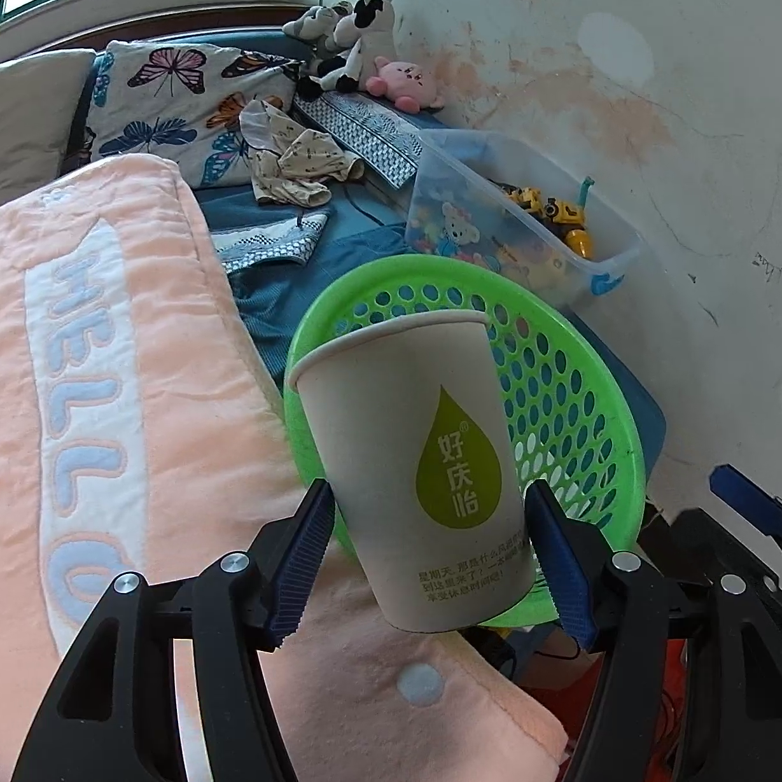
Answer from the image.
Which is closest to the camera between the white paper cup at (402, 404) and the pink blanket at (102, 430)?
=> white paper cup
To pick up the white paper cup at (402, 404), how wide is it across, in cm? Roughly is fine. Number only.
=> 5
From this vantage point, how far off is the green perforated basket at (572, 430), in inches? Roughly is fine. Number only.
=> 13
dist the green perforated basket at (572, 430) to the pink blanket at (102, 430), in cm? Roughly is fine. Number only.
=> 36
